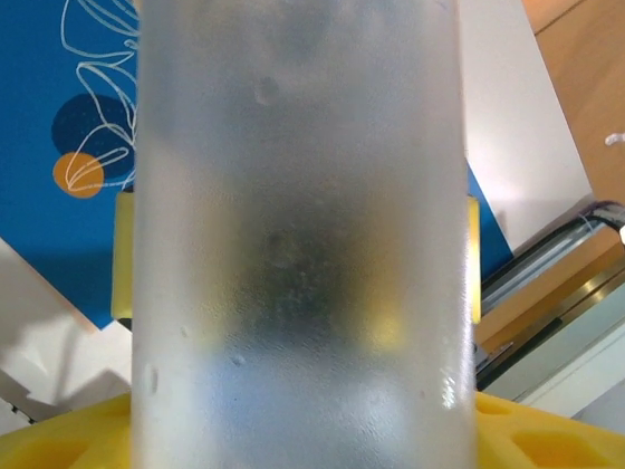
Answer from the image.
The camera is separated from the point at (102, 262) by 60 centimeters.
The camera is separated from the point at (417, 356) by 6 centimeters.
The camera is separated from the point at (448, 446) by 7 centimeters.
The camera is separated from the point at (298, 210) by 6 centimeters.
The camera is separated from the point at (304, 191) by 6 centimeters.
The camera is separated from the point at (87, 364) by 64 centimeters.
